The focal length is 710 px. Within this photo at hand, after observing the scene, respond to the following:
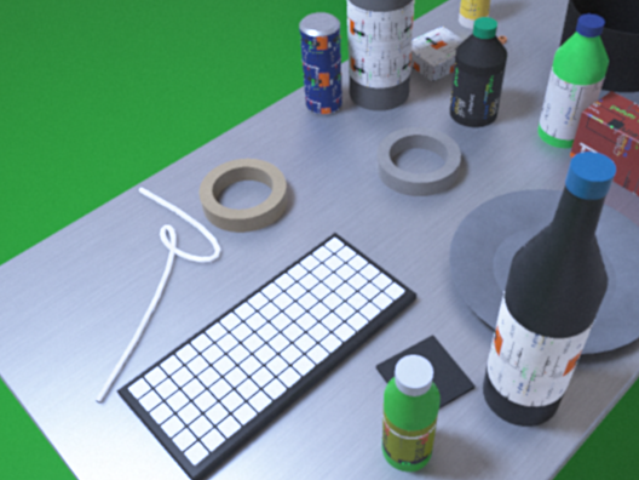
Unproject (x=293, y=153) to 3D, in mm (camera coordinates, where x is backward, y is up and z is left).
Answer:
(-952, 117, 35)

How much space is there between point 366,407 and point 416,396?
0.138 metres

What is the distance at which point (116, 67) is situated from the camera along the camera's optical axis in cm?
251.0

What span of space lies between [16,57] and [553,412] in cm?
246.3

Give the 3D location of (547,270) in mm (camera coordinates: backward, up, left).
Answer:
(-526, -23, -172)

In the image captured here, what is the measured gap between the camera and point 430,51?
41.26 inches

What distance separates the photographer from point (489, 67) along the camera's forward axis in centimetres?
89.7

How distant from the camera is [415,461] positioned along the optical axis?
63.2 centimetres

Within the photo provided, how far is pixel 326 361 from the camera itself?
71.5 centimetres

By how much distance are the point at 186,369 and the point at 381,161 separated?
1.184 feet

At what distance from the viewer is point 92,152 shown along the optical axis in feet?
7.245

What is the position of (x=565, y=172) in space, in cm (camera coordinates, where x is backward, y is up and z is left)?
(-90.1, 8.7, -31.8)

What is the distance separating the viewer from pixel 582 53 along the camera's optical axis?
0.839 metres

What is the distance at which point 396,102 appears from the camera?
1.000 m

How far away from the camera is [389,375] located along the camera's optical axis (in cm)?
71.0
